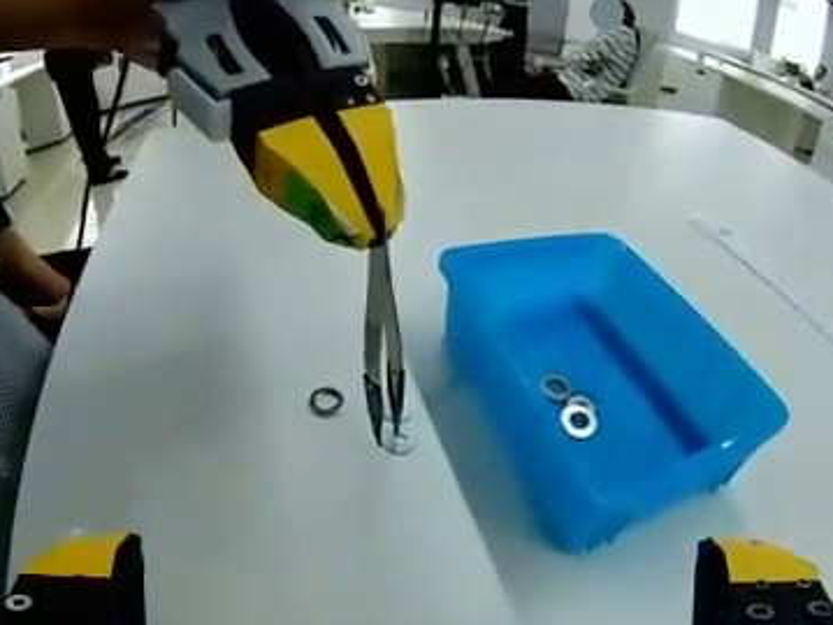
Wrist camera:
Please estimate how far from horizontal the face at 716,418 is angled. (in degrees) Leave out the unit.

81

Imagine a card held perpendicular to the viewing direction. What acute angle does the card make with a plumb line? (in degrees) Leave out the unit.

38

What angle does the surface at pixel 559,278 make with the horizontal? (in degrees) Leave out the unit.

84

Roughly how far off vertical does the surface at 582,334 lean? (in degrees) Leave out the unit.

87

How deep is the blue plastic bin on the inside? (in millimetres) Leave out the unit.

50

